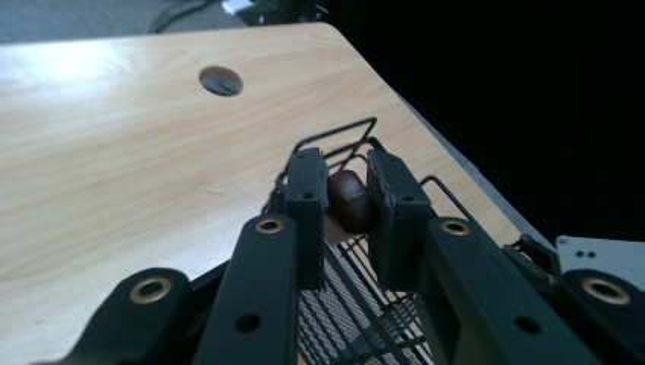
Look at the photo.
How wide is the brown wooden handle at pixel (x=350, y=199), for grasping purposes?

About 1.2 centimeters.

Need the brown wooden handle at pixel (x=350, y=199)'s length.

My estimate is 2.0 centimeters.

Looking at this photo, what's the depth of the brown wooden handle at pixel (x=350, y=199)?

Close to 9.9 centimeters.

